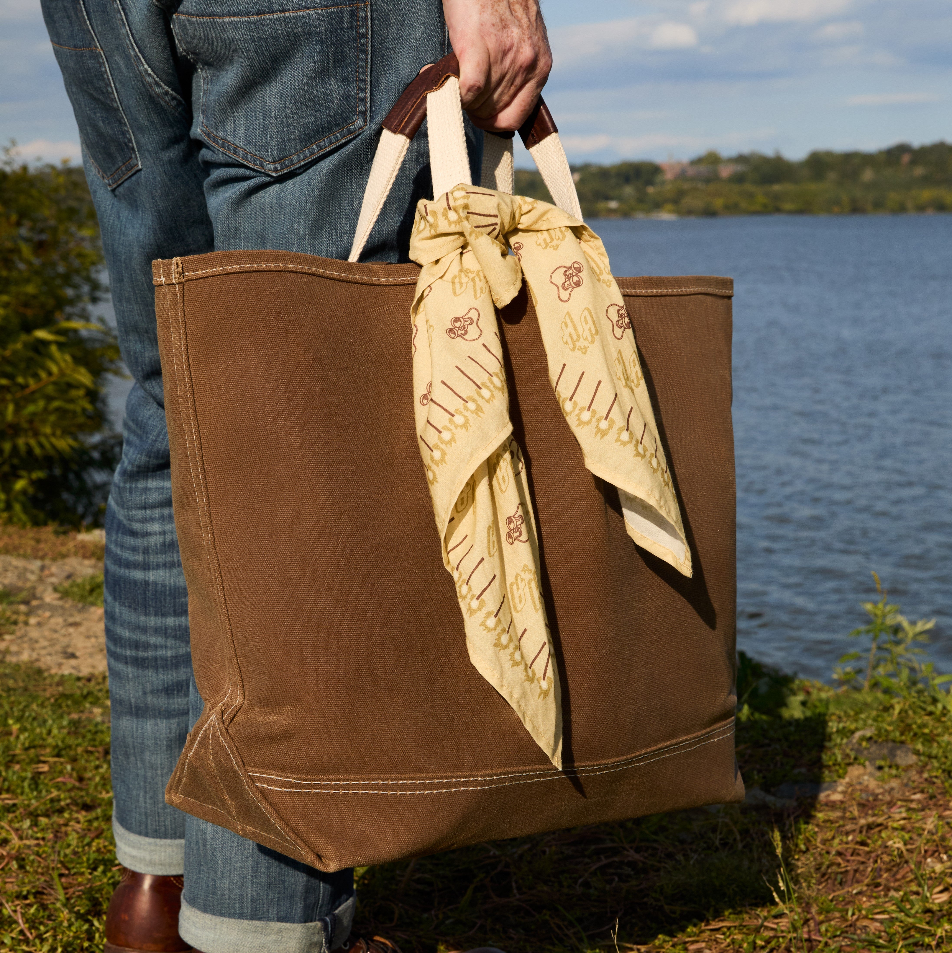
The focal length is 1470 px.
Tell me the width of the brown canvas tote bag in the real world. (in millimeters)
523 mm

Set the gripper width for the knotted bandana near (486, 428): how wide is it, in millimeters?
186 mm

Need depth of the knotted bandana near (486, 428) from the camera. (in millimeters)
1161 mm

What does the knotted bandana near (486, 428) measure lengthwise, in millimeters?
466 mm

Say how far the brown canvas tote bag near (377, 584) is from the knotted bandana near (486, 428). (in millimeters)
150 mm

